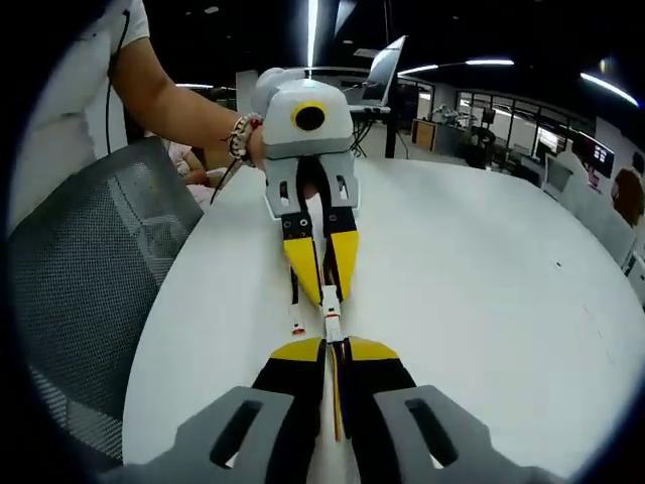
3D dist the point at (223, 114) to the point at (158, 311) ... 267 mm
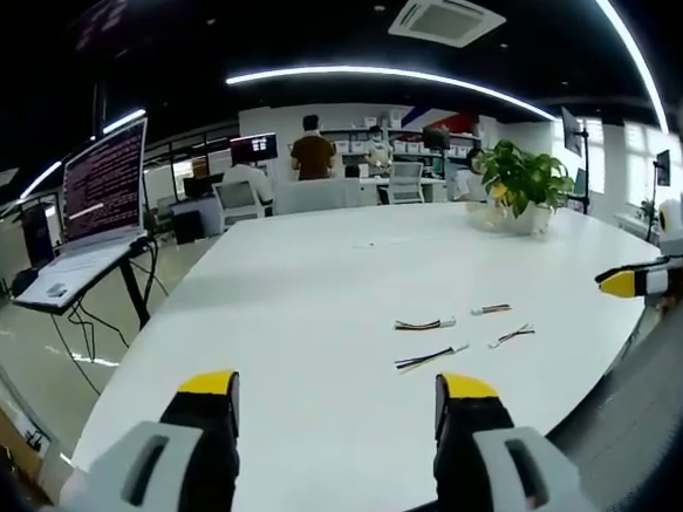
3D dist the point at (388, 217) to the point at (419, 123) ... 5369 mm
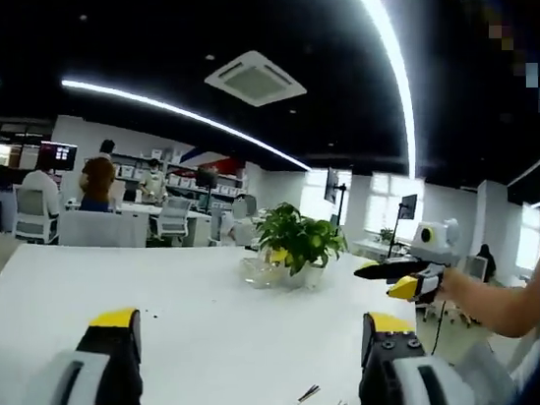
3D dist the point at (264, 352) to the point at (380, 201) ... 5812 mm
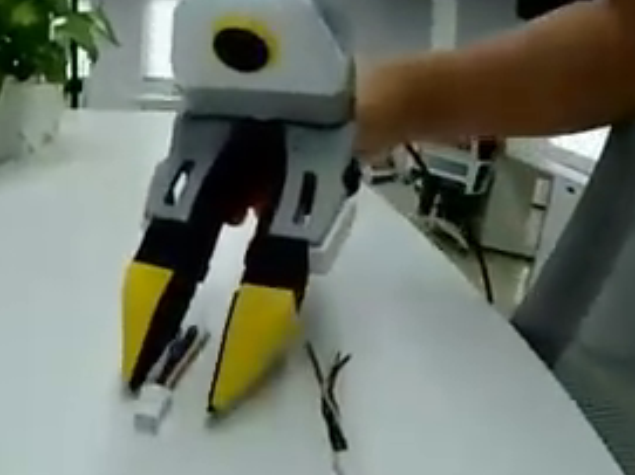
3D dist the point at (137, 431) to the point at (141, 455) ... 13 mm
